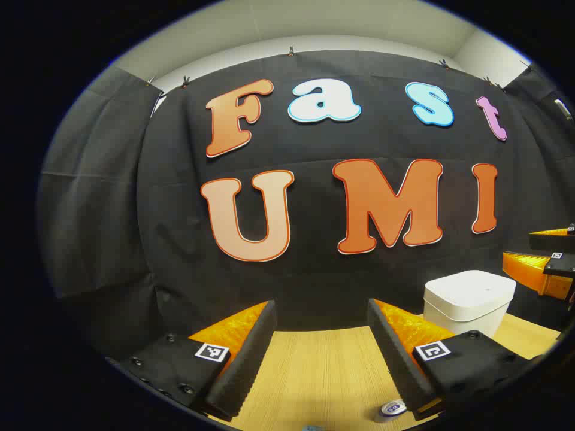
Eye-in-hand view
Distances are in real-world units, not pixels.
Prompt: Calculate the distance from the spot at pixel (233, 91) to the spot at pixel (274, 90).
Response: 0.160 meters

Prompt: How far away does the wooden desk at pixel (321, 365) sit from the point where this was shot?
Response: 0.340 meters

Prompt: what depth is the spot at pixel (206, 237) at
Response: 0.572 meters

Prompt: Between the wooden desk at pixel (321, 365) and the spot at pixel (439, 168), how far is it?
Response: 0.713 meters

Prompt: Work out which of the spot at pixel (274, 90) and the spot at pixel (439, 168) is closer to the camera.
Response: The spot at pixel (439, 168)

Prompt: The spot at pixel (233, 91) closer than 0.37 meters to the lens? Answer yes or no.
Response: No

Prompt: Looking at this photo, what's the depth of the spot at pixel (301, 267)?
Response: 0.512 meters

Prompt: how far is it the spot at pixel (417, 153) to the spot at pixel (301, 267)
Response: 0.506 meters

